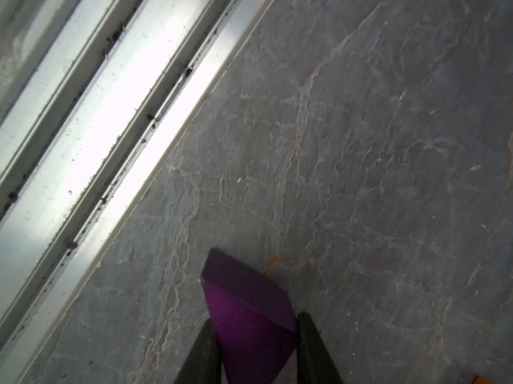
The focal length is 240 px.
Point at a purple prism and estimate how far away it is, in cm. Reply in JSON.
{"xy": [254, 320], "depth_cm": 8.5}
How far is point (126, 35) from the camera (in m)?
0.099
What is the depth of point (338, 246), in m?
0.115
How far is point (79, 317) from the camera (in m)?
0.106
